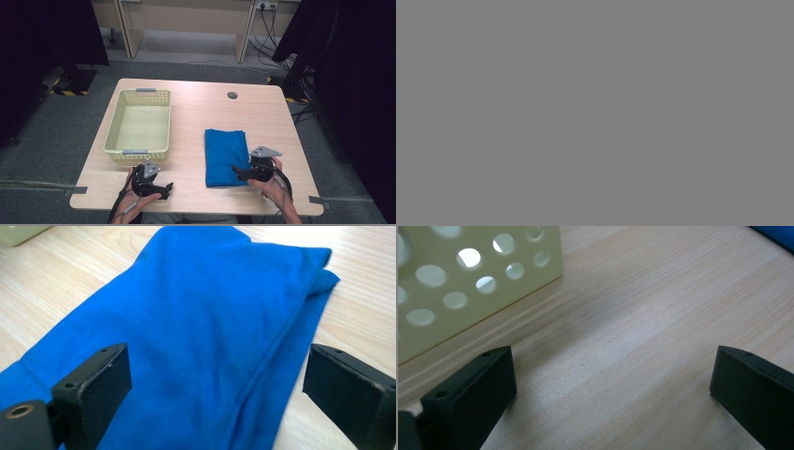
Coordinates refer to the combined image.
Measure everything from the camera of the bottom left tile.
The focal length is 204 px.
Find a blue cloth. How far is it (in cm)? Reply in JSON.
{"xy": [205, 328], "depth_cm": 15.2}
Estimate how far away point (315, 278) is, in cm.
17.4
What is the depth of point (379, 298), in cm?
17.4
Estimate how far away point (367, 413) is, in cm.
6.2
